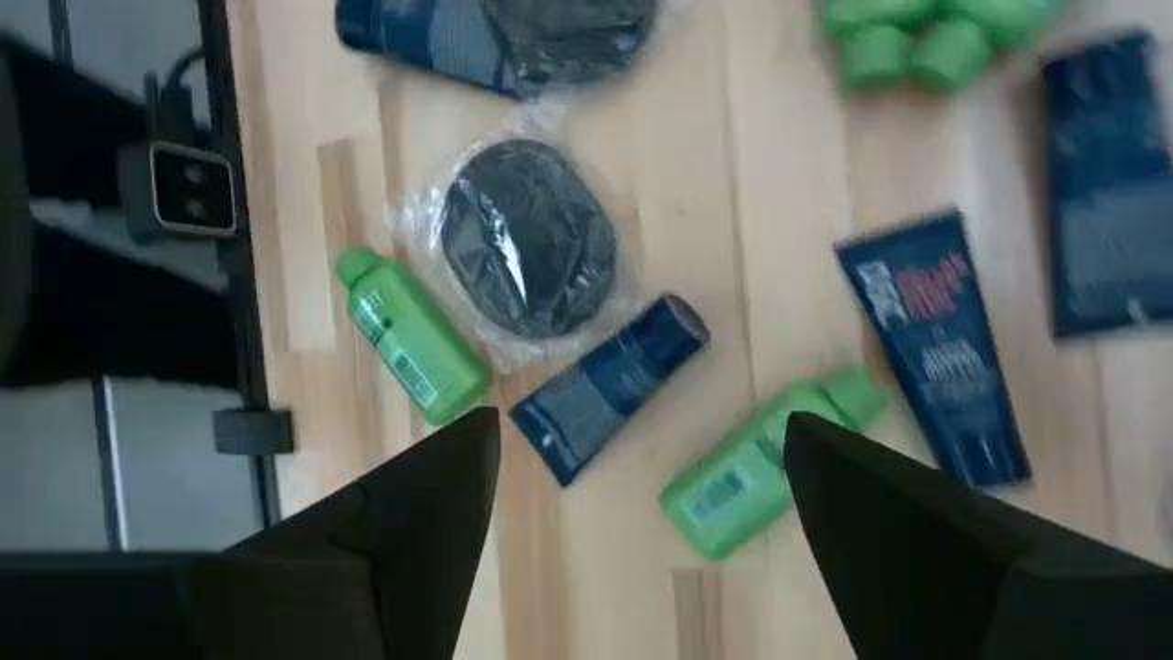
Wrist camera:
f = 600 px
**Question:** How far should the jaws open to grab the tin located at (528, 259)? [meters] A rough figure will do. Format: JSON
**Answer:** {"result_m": 0.08}

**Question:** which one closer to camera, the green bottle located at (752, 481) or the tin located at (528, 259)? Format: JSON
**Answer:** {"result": "green bottle"}

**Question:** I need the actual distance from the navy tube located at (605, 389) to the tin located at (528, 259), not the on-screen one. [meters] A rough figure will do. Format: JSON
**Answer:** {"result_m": 0.07}

